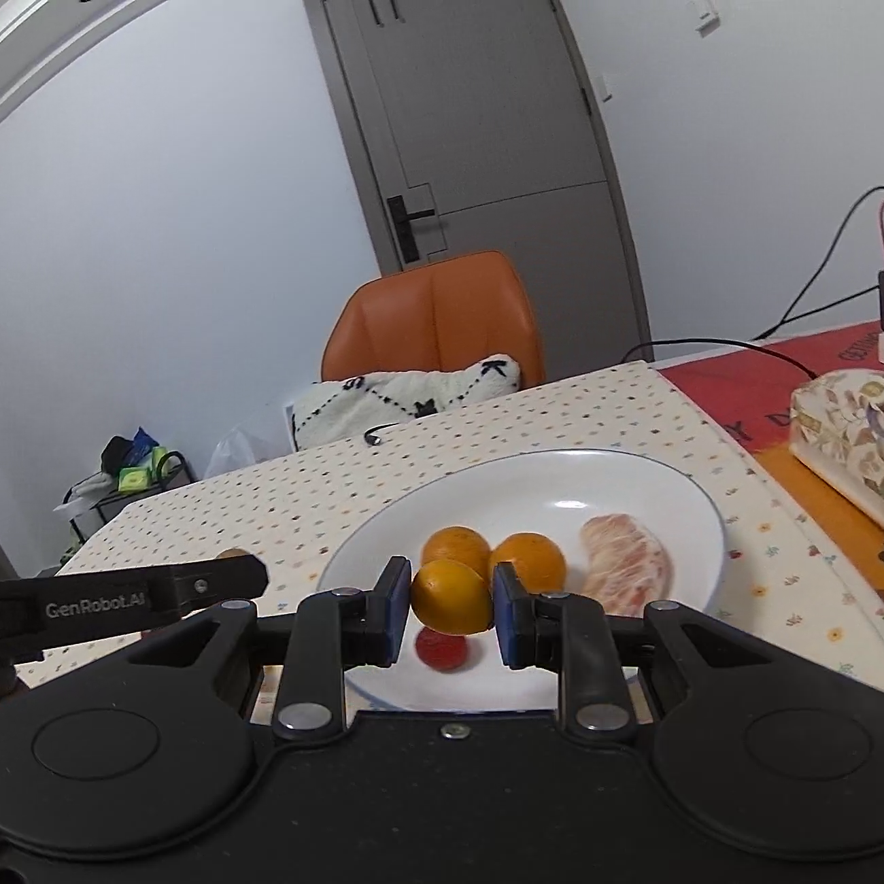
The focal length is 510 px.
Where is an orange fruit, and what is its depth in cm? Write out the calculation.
Pixel: (536, 559)
Edge pixels: (498, 546), (565, 577)
Size in the image = sqrt((565 - 498)^2 + (577 - 546)^2) = 74 px
Real size ≈ 3.7 cm
Depth = focal length * real size / size in the image = 510 * 3.7 / 74 = 25.5 cm
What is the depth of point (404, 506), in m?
0.323
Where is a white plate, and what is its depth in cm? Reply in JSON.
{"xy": [548, 492], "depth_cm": 31.7}
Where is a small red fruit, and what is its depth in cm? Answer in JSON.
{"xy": [442, 652], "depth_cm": 21.9}
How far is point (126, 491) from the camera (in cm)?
169.4
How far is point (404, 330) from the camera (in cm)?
102.9
